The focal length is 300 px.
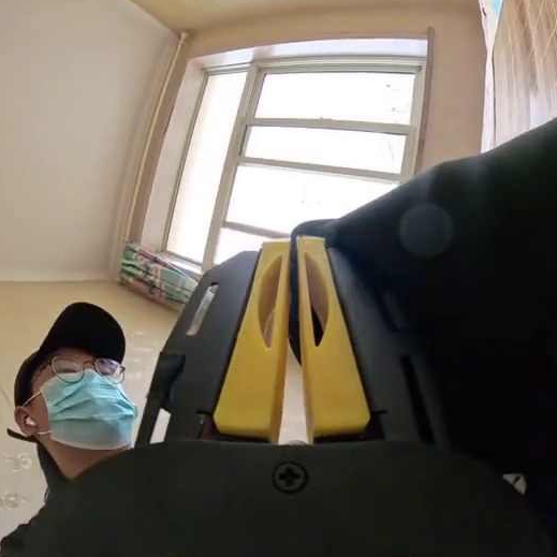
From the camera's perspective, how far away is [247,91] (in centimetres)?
199.3

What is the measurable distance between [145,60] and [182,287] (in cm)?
185.8

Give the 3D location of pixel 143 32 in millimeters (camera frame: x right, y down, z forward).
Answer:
(-1131, -1938, 1765)

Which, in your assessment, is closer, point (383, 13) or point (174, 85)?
point (383, 13)

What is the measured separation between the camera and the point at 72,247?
6.619 ft

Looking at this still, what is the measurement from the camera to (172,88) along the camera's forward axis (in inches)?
81.99

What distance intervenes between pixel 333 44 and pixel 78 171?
6.577 feet

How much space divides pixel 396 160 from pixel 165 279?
5.616ft

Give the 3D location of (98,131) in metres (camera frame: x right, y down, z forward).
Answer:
(-1.377, -1.065, 1.853)

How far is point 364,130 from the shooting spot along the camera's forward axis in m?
1.651

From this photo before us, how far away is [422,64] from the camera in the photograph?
138.0 centimetres

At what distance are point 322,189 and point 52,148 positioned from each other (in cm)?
190.6

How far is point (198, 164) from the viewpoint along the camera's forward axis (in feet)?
7.579

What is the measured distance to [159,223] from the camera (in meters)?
2.404

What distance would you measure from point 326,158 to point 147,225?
1513 millimetres

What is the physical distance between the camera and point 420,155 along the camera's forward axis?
136.0 centimetres

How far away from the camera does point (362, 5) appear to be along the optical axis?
1.338 m

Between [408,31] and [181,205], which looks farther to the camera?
[181,205]

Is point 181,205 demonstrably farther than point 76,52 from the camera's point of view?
Yes

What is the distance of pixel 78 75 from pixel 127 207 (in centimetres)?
110.7

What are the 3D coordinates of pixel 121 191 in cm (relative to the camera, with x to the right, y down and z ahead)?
(-130.1, -68.7, 221.6)
